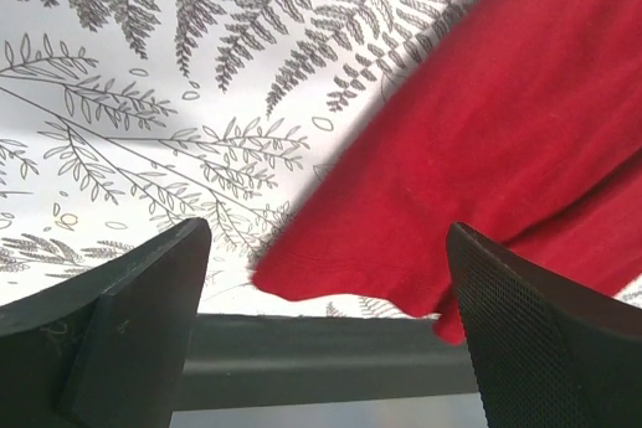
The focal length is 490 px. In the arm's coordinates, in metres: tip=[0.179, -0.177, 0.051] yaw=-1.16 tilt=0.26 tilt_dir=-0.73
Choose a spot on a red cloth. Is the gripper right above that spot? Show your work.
Red cloth: at (601, 39)
Where the gripper would land: (298, 146)
Offset right in the picture ≈ 0.104 m
Offset up in the picture ≈ 0.035 m
Picture right, in the arm's axes = (cos(yaw), sin(yaw)) = (cos(-1.16), sin(-1.16)) = (0.399, -0.917)
Picture up, in the arm's axes = (-sin(yaw), cos(yaw)) = (0.917, 0.399)
Move = offset right · picture right + offset up · picture up = 0.104 · (0.399, -0.917) + 0.035 · (0.917, 0.399) = (0.074, -0.081) m
Goal = tip + move = (0.179, -0.177) + (0.074, -0.081) = (0.253, -0.258) m
Length of the move = √(0.074² + (-0.081)²) = 0.110 m
Lined up (within 0.02 m)? 0.110 ≥ 0.02, so no
